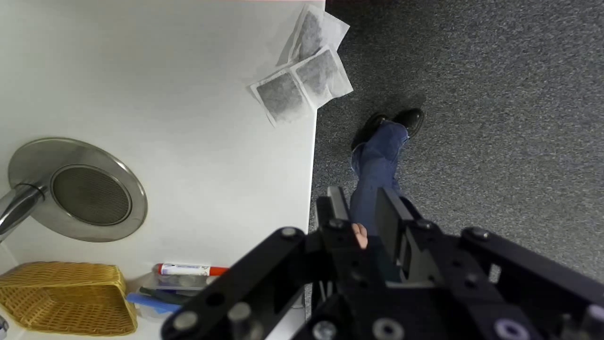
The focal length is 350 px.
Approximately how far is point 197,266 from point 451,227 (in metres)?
1.91

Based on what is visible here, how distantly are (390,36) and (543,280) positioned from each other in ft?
5.29

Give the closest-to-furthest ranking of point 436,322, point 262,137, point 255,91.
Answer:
point 436,322 → point 255,91 → point 262,137

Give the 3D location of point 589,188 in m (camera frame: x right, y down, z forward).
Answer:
(1.674, 0.096, 2.020)

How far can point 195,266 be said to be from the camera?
27.61 inches

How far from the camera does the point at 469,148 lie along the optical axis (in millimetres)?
1873

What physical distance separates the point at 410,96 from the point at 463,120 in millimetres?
323

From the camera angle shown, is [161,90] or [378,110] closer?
[161,90]

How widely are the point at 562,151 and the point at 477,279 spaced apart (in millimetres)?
2263

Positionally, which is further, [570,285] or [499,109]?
[499,109]

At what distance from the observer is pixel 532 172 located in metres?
1.97

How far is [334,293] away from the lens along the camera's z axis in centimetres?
10.4

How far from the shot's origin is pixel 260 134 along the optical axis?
20.97 inches

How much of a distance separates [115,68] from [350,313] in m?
0.51

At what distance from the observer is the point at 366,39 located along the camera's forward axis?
1.55 meters

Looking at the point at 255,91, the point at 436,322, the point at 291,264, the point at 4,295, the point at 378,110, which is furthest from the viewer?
the point at 378,110

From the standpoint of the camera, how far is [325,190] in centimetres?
196.9

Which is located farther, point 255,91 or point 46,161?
point 46,161

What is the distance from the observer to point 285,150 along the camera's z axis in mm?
548

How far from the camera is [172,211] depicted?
0.62 m

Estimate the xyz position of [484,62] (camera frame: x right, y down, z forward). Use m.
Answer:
(0.846, -0.510, 1.613)

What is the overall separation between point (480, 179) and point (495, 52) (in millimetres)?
729

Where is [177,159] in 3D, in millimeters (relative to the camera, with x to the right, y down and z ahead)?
(-203, -20, 558)
